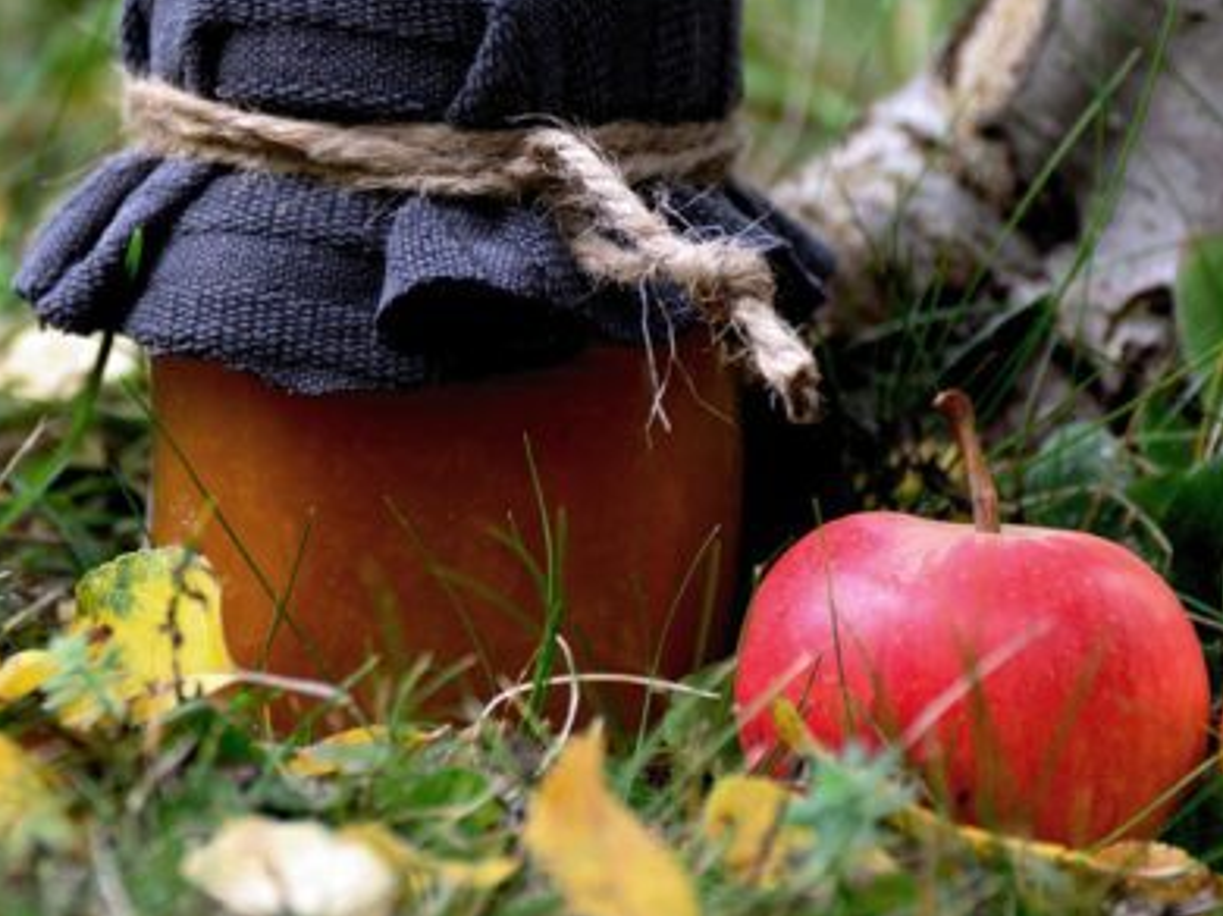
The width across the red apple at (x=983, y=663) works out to 6 cm.
